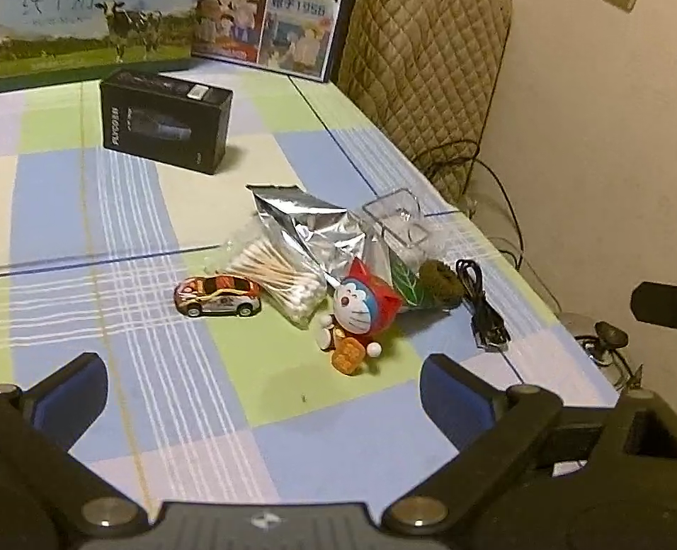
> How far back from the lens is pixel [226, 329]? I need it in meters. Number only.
0.379
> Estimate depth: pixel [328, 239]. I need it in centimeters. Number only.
43.6
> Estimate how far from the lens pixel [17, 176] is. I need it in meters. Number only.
0.433
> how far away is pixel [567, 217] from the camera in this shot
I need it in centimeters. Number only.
96.2
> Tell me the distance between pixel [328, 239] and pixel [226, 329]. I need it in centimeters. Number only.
11.7
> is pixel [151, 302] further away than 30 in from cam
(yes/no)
No
